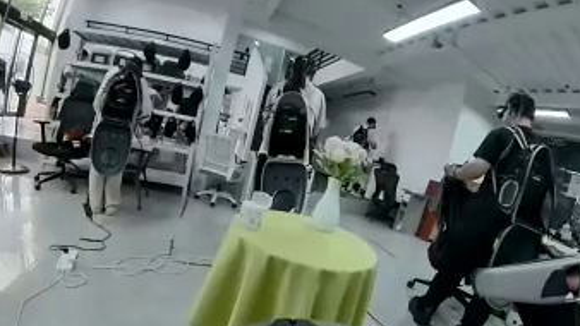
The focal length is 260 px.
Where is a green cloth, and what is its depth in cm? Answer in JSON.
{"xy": [287, 271], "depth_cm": 64.2}
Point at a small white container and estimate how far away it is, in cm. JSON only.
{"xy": [256, 213], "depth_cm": 75.9}
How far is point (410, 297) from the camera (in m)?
1.97
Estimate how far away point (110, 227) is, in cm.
184.9
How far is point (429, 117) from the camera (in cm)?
424.4
